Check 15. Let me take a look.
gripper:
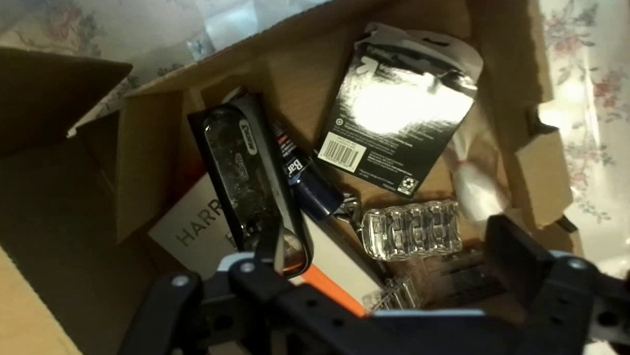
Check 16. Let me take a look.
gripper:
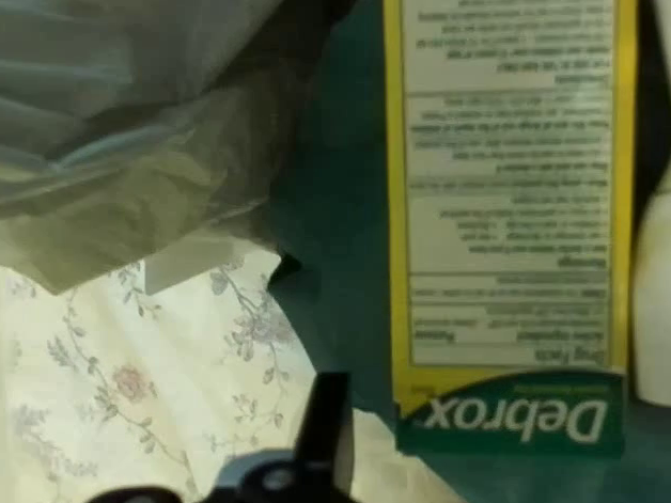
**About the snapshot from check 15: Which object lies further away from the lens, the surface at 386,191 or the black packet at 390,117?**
Farther: the surface at 386,191

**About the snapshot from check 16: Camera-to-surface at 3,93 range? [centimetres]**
The camera is 15.1 centimetres from the surface at 3,93.

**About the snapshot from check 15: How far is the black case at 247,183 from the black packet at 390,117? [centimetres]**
12.1 centimetres

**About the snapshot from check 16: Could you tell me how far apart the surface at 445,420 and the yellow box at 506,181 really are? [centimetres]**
That's roughly 4.7 centimetres.

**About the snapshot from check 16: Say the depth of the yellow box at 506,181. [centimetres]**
Close to 13.9 centimetres.

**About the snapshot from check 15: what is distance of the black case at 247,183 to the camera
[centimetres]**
Roughly 28.7 centimetres from the viewpoint.

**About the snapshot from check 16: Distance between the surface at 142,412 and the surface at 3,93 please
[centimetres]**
I get 40.1 centimetres.

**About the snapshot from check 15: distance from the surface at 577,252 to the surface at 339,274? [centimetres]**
Just about 17.6 centimetres.

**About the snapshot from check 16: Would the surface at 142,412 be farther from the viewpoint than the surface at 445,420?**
Yes

